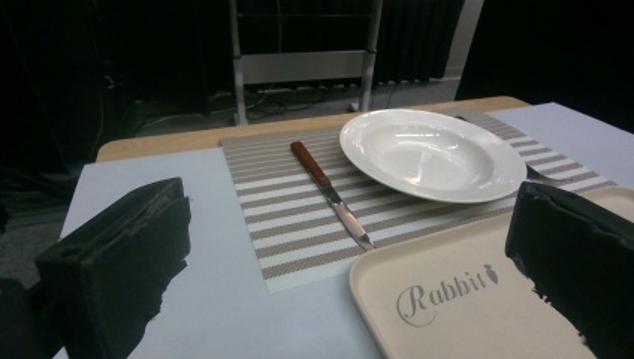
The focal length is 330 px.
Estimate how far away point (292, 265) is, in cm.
27.3
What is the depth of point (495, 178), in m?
0.355
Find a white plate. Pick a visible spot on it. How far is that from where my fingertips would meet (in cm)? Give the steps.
Where the fingertips would meet: at (344, 201), depth: about 11.4 cm
White plate: at (432, 153), depth: about 42.9 cm
Forward = object depth - fingertip depth = 42.9 - 11.4 = 31.5 cm
Right of the fingertips: about 14.3 cm
Down from the fingertips: about -4.3 cm
Straight-line distance = sqrt(forward^2 + right^2 + down^2) = sqrt(31.5^2 + 14.3^2 + (-4.3)^2) = 34.9 cm
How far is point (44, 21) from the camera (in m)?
1.029
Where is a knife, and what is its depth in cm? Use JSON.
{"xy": [331, 193], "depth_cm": 35.0}
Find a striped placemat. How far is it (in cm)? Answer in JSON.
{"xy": [299, 217], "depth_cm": 32.3}
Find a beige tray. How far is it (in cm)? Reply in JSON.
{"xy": [447, 307], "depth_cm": 24.5}
